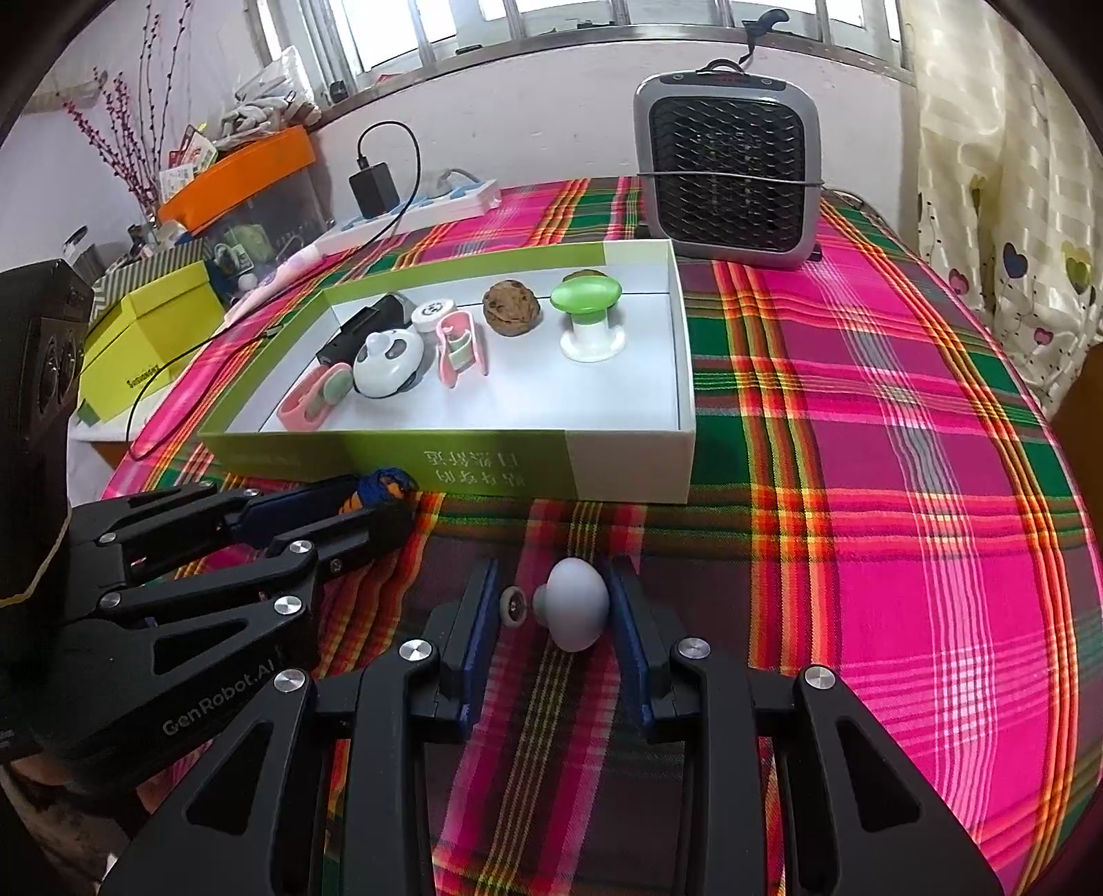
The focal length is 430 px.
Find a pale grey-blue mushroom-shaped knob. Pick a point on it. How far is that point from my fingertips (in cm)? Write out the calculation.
Where the fingertips would meet: pixel (551, 578), depth ≈ 12.9 cm
Pale grey-blue mushroom-shaped knob: pixel (573, 604), depth ≈ 10.4 cm
Forward = object depth - fingertip depth = 10.4 - 12.9 = -2.5 cm
Right of the fingertips ≈ 0.5 cm
Down from the fingertips ≈ 0.0 cm
Total distance = √(forward² + right² + down²) = √((-2.5)² + 0.5² + 0.0²) = 2.5 cm
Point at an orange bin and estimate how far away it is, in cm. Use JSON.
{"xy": [242, 173], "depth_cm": 36.4}
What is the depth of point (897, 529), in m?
0.113
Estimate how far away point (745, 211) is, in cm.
20.4
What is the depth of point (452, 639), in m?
0.083
